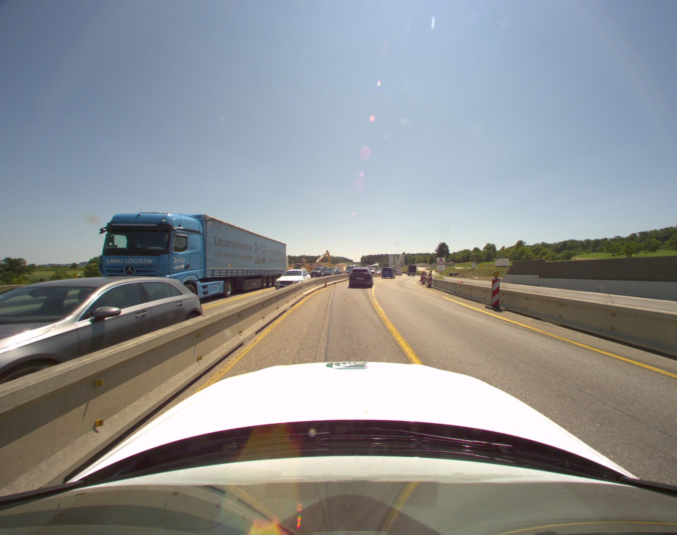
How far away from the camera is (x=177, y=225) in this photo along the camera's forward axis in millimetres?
9726

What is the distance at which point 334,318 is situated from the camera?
24.5ft

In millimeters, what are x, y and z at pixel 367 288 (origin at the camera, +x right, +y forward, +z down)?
(1871, 19274, 1666)

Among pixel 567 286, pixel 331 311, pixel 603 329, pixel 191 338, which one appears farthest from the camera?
pixel 567 286

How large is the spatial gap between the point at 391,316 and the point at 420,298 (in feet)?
20.0

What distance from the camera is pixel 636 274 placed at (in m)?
33.1

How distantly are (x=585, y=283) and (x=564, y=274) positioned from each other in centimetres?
426

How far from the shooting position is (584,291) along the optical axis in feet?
115

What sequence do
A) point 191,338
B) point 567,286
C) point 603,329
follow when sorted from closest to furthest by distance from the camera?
point 191,338 < point 603,329 < point 567,286

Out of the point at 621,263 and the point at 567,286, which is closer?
the point at 621,263

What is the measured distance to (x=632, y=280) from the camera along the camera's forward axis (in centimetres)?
3332

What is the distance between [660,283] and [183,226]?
160 ft

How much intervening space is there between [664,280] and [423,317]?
42.0 m

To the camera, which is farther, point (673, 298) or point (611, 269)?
point (611, 269)

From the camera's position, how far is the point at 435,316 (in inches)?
314

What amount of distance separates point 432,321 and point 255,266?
13.5 meters

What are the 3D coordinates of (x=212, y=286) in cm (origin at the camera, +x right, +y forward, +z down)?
(-635, 1236, 101)

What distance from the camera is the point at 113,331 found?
11.0 feet

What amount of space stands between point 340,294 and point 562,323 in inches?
377

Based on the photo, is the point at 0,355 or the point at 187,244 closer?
the point at 0,355

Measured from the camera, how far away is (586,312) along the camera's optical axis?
21.1 feet

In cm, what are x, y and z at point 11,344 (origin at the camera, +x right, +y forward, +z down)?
(-336, 257, 78)

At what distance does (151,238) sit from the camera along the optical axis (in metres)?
10.5
